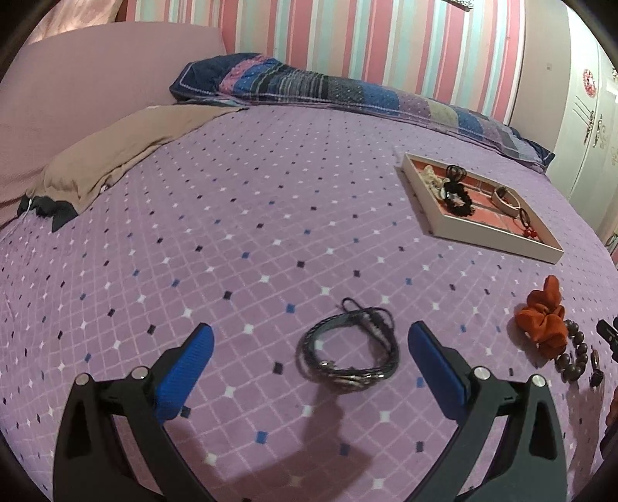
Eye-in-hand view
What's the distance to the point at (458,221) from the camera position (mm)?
~268 millimeters.

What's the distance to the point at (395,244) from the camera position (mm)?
~267 millimeters.

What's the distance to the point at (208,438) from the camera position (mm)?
~106 millimeters.

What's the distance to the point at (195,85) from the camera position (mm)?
~872 millimeters.

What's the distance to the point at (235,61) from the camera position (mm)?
~966 millimeters.

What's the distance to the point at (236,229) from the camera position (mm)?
~259 millimeters.

